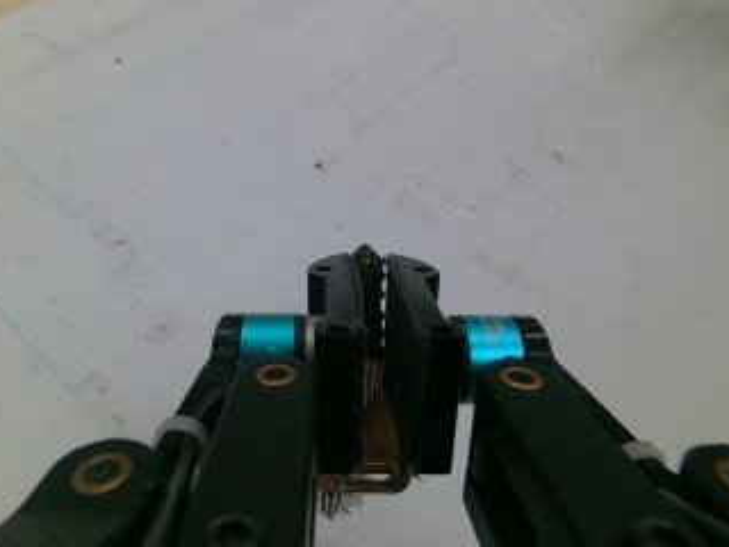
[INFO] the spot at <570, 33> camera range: 38 cm
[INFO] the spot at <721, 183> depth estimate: 32 cm
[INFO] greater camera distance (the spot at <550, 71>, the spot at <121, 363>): The spot at <550, 71>
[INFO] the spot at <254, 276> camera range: 24 cm
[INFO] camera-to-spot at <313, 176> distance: 28 cm
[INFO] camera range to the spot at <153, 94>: 29 cm
